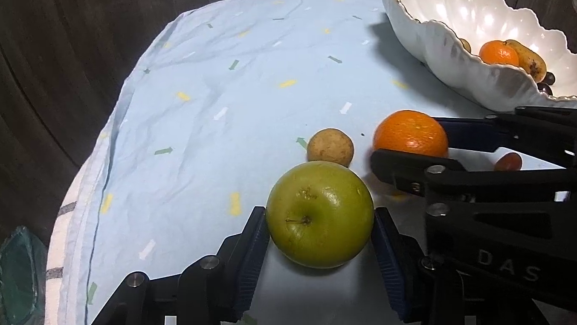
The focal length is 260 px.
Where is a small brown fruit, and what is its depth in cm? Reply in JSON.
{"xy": [330, 147], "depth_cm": 15.1}
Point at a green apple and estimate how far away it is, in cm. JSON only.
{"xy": [320, 215], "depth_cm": 9.7}
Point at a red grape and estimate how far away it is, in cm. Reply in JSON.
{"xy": [508, 161], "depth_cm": 15.5}
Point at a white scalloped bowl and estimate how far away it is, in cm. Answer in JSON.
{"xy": [450, 57], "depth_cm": 16.8}
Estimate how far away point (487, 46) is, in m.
0.219
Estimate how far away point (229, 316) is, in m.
0.061
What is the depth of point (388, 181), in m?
0.133
